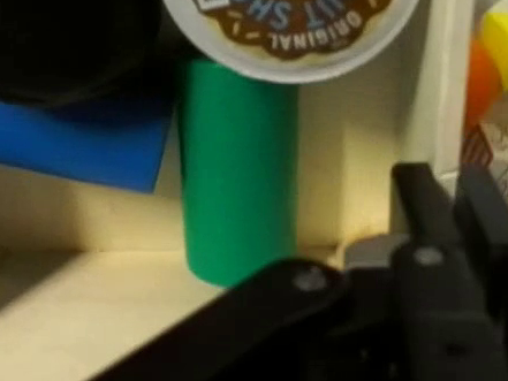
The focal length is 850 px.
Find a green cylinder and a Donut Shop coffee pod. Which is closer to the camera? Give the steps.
Green cylinder: at (239, 172), depth ≈ 20.2 cm
Donut Shop coffee pod: at (290, 10), depth ≈ 15.7 cm
Comparison: 15.7 < 20.2
Answer: Donut Shop coffee pod
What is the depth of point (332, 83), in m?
0.21
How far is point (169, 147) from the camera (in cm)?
22.5
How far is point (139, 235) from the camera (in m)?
0.24
